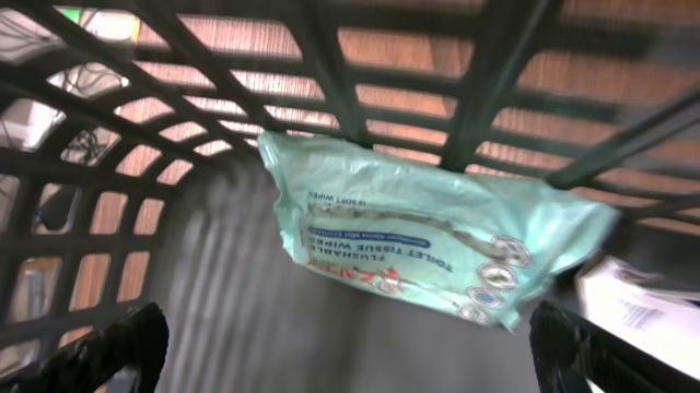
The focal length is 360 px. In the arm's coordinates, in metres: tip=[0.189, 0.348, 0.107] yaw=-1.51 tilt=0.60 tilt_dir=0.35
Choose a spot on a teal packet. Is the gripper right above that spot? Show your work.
Teal packet: at (453, 241)
Going straight down, the gripper lands at: (376, 288)
Gap right in the image ≈ 0.031 m
Gap up in the image ≈ 0.022 m
Image right, in the arm's axes = (cos(yaw), sin(yaw)) = (cos(-1.51), sin(-1.51)) = (0.061, -0.998)
Image up, in the arm's axes = (-sin(yaw), cos(yaw)) = (0.998, 0.061)
Move = gap right · image right + gap up · image up = 0.031 · (0.061, -0.998) + 0.022 · (0.998, 0.061) = (0.024, -0.030) m
Target = tip + move = (0.189, 0.348) + (0.024, -0.030) = (0.213, 0.318) m
Distance to move = √(0.024² + (-0.030)²) = 0.038 m
Lined up (within 0.02 m)? 0.038 ≥ 0.02, so no
